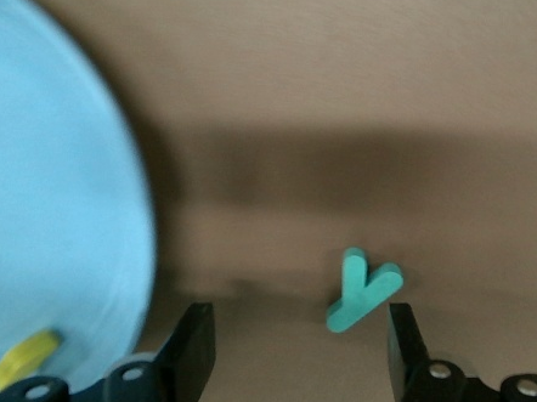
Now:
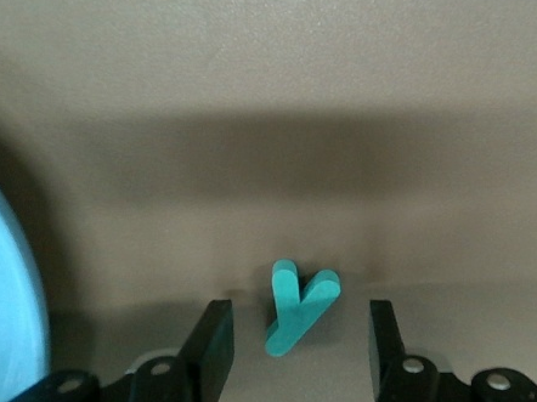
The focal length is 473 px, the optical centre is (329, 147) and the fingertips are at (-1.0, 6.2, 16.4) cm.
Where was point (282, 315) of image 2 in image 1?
[347, 296]
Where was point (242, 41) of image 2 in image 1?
[350, 50]
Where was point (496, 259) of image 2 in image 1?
out of view
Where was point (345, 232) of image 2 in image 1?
[411, 232]
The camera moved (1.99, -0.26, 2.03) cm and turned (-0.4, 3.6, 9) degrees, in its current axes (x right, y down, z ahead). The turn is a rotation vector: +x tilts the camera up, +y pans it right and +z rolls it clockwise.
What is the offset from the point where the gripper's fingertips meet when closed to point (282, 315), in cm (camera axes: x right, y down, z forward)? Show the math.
In image 1: (347, 296)
Lens distortion: small
Corrected for the turn = (347, 296) rotated by (0.4, -3.6, -9) degrees = (340, 290)
Parallax in x = 340 - 282 = 58 px
Pixels from centre = 340 - 329 = 11 px
Depth = (focal length * move right - pixels from centre * move ahead) / parallax = (473 * 1.99 - 11 * 2.03) / 58 = (941.27 - 22.33) / 58 = 918.94 / 58 = 15.8 cm
Right of the camera = (x - centre x) * depth / focal length = (282 - 329) * 15.8 / 473 = -1.6 cm
Down from the camera = (y - centre y) * depth / focal length = (315 - 147) * 15.8 / 473 = 5.6 cm
From the fingertips = (right, down, depth) - fingertips = (-1.6, 5.6, 15.8) - (-1.0, 6.2, 16.4) = (-0.6, -0.6, -0.6) cm
Between the fingers? yes
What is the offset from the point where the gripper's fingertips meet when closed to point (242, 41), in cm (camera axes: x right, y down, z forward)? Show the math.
In image 1: (350, 50)
Lens distortion: small
Corrected for the turn = (350, 50) rotated by (0.4, -3.6, -9) degrees = (305, 47)
Parallax in x = 305 - 242 = 63 px
Pixels from centre = 305 - 329 = -24 px
Depth = (focal length * move right - pixels from centre * move ahead) / parallax = (473 * 1.99 - (-24) * 2.03) / 63 = (941.27 - (-48.72)) / 63 = 989.99 / 63 = 15.7 cm
Right of the camera = (x - centre x) * depth / focal length = (242 - 329) * 15.7 / 473 = -2.9 cm
Down from the camera = (y - centre y) * depth / focal length = (41 - 147) * 15.7 / 473 = -3.5 cm
From the fingertips = (right, down, depth) - fingertips = (-2.9, -3.5, 15.7) - (-1.0, 6.2, 16.4) = (-1.9, -9.7, -0.7) cm
Between the fingers? no
